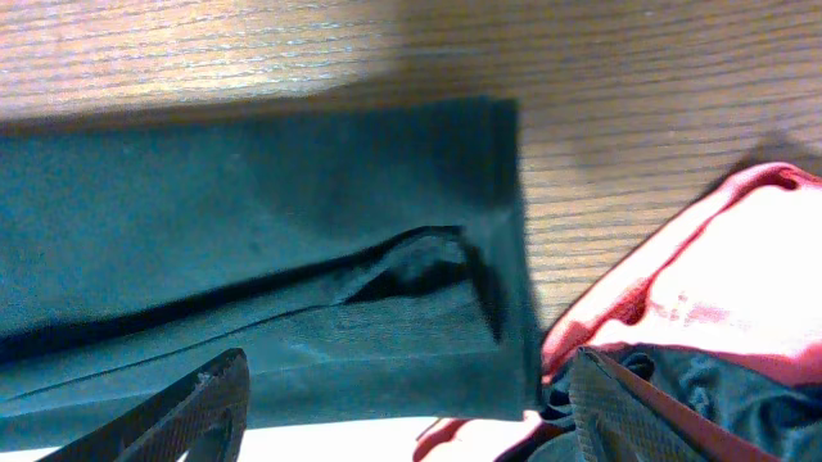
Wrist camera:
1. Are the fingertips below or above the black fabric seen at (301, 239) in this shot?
Below
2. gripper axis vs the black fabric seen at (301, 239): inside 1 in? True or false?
False
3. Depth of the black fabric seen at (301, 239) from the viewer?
About 6.0 in
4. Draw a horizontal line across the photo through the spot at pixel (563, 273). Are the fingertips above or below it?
Below
